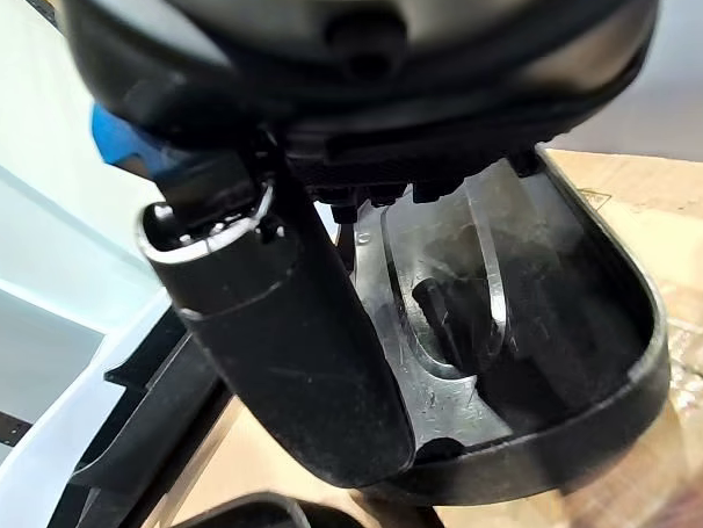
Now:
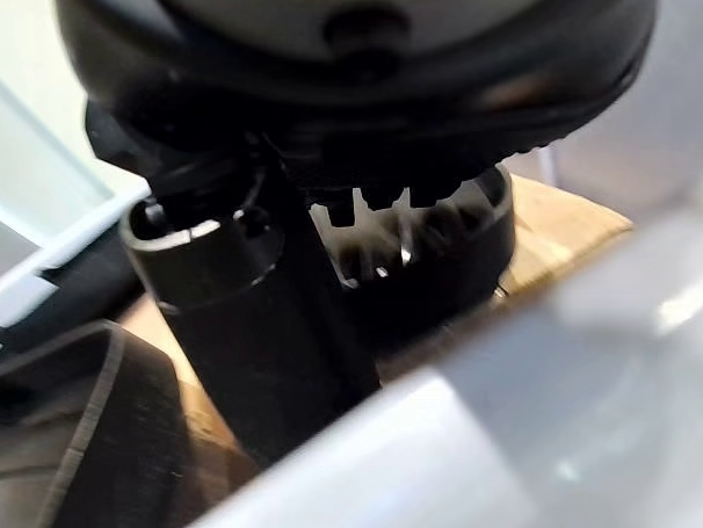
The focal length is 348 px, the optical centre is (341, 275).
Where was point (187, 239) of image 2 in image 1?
moved
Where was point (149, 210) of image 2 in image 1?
on the gripper
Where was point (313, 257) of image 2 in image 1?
on the gripper
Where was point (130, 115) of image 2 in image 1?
on the gripper
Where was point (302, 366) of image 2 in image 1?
moved
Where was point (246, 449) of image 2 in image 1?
on the gripper
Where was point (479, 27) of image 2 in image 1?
on the gripper
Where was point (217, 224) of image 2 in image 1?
moved
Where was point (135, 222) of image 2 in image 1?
on the gripper
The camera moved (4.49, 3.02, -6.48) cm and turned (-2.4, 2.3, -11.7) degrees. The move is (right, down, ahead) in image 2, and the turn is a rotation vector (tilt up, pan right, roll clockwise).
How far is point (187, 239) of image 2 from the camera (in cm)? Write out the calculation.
Match in image 1: it moved, so can't triangulate
Depth by eye ≈ 5.6 cm
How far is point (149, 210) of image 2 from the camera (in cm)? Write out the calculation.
Match in image 1: it moves with the camera, so can't triangulate
Depth by eye ≈ 6.3 cm
